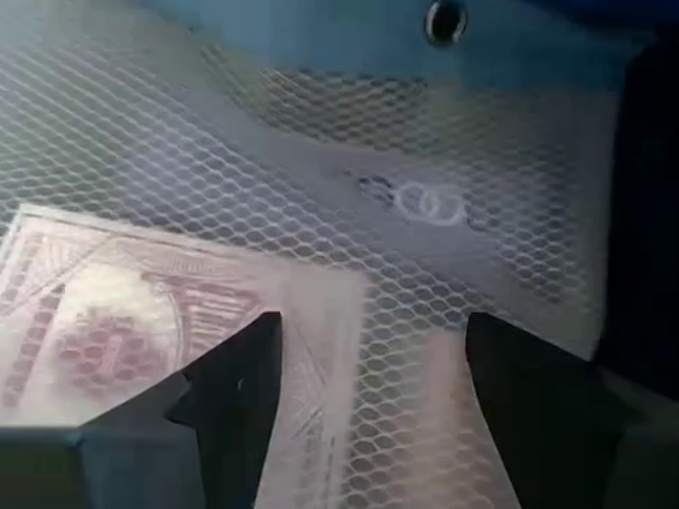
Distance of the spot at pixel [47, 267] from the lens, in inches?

4.3 in

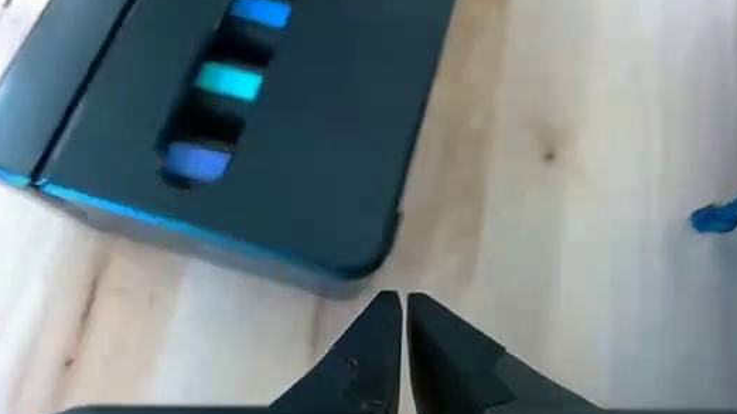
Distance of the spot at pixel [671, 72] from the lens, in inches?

6.5 in

